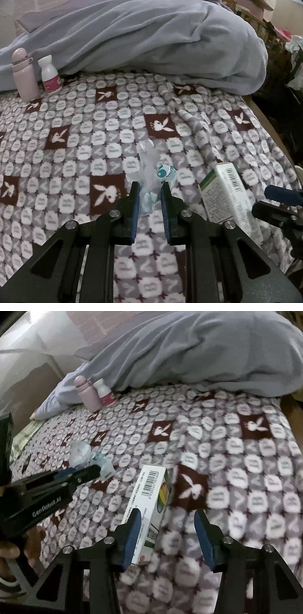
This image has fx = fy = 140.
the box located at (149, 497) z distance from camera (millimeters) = 137
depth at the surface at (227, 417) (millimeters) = 205
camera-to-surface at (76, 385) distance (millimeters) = 428
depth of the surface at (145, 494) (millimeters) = 140
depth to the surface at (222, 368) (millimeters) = 196
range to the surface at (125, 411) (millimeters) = 398
